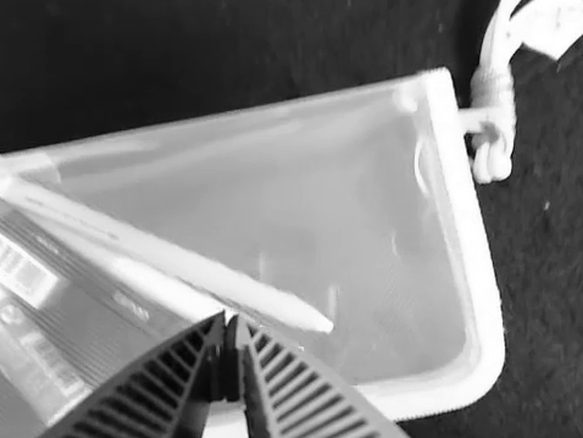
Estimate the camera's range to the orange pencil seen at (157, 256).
18.6 centimetres

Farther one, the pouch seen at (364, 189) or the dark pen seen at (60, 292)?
the pouch

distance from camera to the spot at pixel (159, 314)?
18.1 centimetres

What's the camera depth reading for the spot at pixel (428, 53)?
24.3 centimetres

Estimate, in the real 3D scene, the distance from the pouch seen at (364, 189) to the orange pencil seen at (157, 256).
9.5 centimetres

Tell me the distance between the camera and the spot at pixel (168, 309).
18.1 centimetres

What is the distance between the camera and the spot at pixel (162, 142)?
21.9 centimetres

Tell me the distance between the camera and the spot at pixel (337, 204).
22.9 centimetres

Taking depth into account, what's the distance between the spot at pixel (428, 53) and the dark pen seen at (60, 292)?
17.7 centimetres

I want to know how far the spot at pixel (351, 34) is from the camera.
24.8 centimetres

